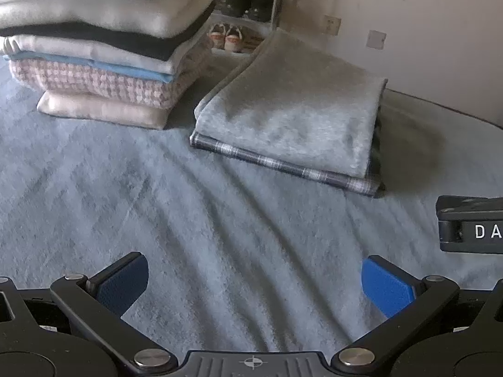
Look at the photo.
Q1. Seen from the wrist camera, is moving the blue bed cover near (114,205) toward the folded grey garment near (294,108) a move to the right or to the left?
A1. right

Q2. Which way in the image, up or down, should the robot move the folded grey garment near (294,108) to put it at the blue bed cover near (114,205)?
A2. down

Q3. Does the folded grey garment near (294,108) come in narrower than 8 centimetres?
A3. nope

